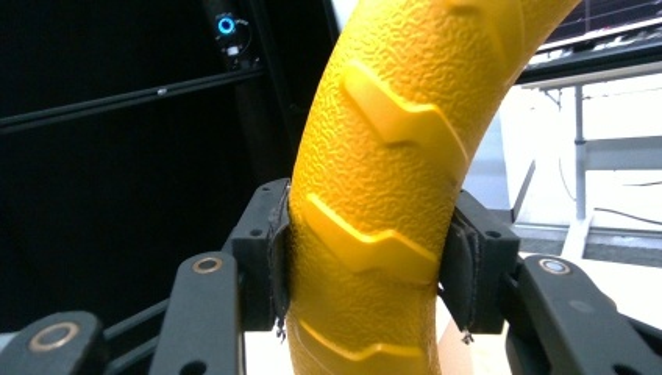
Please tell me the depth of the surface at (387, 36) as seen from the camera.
About 62 millimeters.
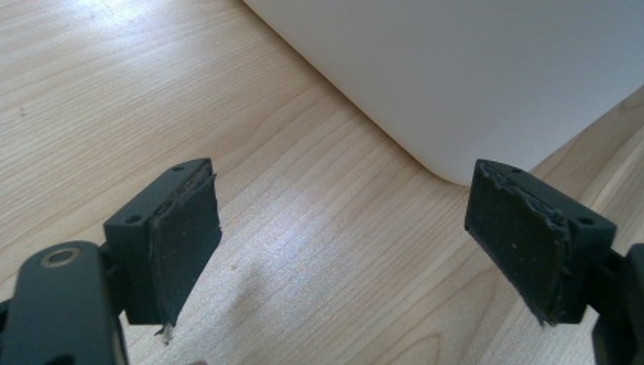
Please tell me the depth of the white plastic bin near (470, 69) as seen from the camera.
About 124 millimeters.
